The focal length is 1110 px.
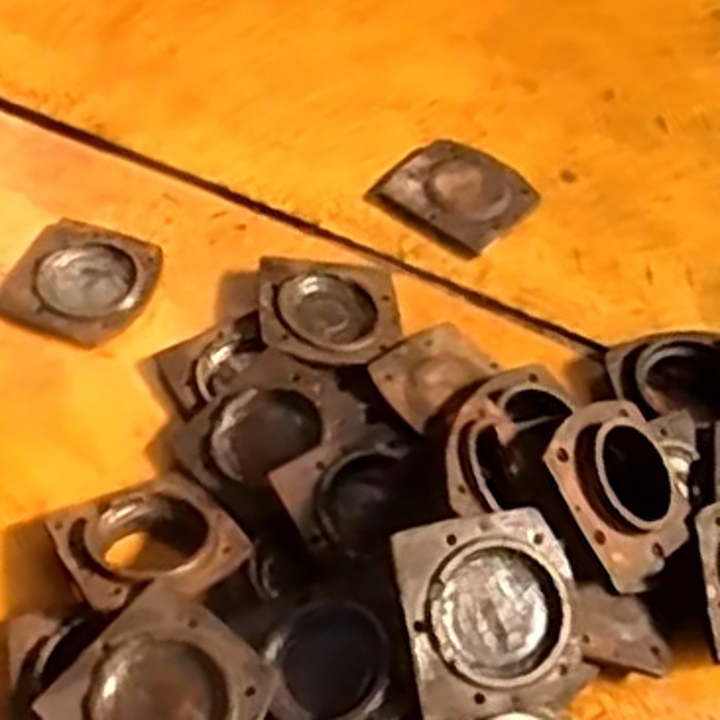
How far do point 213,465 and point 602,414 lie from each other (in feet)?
1.191

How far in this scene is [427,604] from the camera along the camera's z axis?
861 mm

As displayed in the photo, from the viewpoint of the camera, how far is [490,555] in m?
0.891

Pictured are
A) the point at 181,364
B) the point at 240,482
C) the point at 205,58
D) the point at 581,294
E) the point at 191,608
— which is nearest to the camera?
the point at 191,608

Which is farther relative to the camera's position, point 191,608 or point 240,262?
point 240,262

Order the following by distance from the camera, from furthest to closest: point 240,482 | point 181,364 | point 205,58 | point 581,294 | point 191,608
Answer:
point 205,58 → point 581,294 → point 181,364 → point 240,482 → point 191,608

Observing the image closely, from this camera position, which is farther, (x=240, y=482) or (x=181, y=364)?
(x=181, y=364)

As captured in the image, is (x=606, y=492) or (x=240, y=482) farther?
(x=240, y=482)

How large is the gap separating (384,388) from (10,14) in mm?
839

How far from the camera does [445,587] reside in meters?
0.871

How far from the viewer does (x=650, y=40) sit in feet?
5.246

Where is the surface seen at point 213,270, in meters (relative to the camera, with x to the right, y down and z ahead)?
(-0.165, -0.099, 1.248)

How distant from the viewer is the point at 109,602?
0.924 m

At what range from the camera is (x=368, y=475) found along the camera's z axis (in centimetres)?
101.3

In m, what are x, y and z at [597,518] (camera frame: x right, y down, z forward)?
(0.198, 0.134, 0.934)

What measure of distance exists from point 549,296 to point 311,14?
0.604 meters

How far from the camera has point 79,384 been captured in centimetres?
114.3

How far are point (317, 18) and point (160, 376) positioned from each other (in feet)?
2.279

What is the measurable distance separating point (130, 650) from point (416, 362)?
0.434 metres

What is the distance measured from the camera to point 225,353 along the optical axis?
115.6cm

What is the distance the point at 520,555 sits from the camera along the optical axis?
2.945ft

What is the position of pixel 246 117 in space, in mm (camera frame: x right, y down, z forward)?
(-147, -312, 1451)

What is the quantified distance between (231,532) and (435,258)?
17.94 inches
